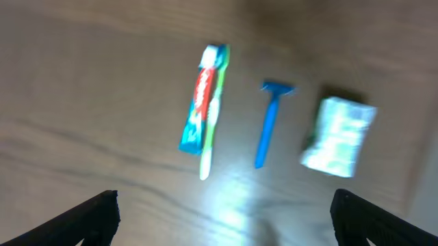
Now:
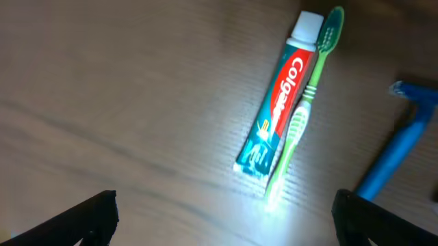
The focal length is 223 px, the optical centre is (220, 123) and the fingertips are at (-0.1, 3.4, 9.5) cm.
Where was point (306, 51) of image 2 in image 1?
[209, 69]
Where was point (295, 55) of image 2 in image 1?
[203, 72]
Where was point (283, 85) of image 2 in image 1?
[200, 90]
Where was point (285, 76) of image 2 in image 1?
[200, 85]
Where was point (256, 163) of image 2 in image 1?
[192, 143]
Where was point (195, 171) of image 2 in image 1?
[154, 156]
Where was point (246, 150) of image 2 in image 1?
[185, 134]
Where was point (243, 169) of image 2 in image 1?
[184, 149]
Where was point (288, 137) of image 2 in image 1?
[208, 122]
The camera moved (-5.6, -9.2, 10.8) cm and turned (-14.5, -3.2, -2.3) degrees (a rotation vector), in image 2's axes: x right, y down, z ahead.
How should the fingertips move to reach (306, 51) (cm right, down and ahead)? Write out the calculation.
In image 1: (209, 69)
Lens distortion: small
Without the rotation = (209, 69) rotated by (14.5, 3.2, 2.3) degrees = (225, 4)
Shift in x = 225 - 306 = -81 px
Pixels from centre = 225 - 220 = 5 px
Depth = (focal length * move right - pixels from centre * move ahead) / shift = (223 * (-5.6) - 5 * 10.8) / (-81) = (-1248.8 - 54) / (-81) = -1302.8 / (-81) = 16.1 cm
Right of the camera = (x - centre x) * depth / focal length = (306 - 220) * 16.1 / 223 = 6.2 cm
Down from the camera = (y - centre y) * depth / focal length = (51 - 123) * 16.1 / 223 = -5.2 cm
From the fingertips = (right, down, depth) - fingertips = (6.2, -5.2, 16.1) - (-0.1, 3.4, 9.5) = (6.3, -8.6, 6.6) cm
Between the fingers? no
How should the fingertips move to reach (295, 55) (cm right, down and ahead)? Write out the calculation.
In image 1: (203, 72)
Lens distortion: small
Without the rotation = (203, 72) rotated by (14.5, 3.2, 2.3) degrees = (218, 7)
Shift in x = 218 - 295 = -77 px
Pixels from centre = 218 - 220 = -2 px
Depth = (focal length * move right - pixels from centre * move ahead) / shift = (223 * (-5.6) - (-2) * 10.8) / (-77) = (-1248.8 - (-21.6)) / (-77) = -1227.2 / (-77) = 15.9 cm
Right of the camera = (x - centre x) * depth / focal length = (295 - 220) * 15.9 / 223 = 5.3 cm
Down from the camera = (y - centre y) * depth / focal length = (55 - 123) * 15.9 / 223 = -4.8 cm
From the fingertips = (right, down, depth) - fingertips = (5.3, -4.8, 15.9) - (-0.1, 3.4, 9.5) = (5.4, -8.2, 6.4) cm
Between the fingers? no
